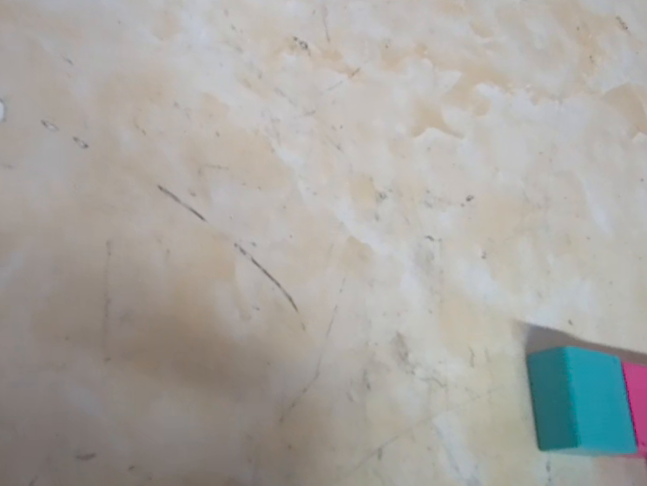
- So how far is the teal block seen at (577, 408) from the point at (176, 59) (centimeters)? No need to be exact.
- I get 15 centimeters.
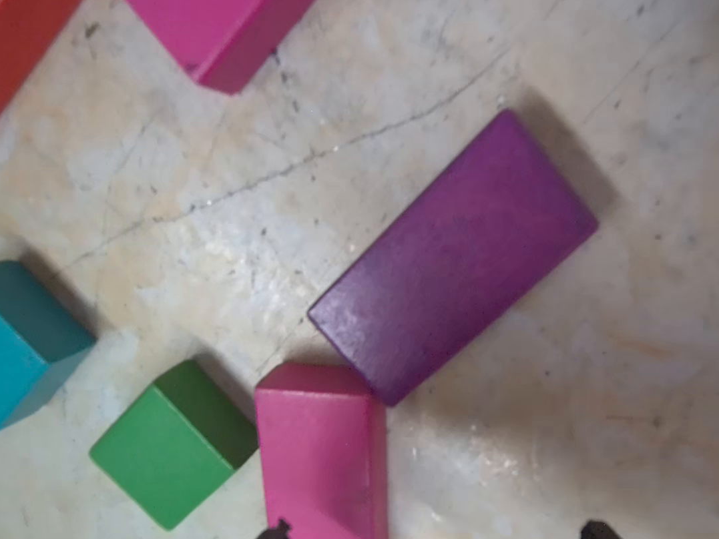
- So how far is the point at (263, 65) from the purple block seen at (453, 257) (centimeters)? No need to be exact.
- I get 6 centimeters.
